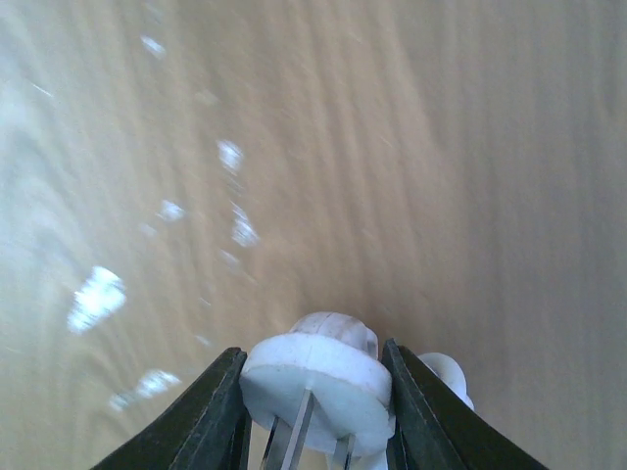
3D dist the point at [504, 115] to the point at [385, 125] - 4.5 centimetres
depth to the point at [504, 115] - 13.7 centimetres
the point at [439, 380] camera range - 7.2 centimetres
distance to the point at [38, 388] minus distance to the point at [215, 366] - 4.3 centimetres
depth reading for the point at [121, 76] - 11.4 centimetres
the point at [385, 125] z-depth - 13.0 centimetres
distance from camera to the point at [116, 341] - 12.5 centimetres
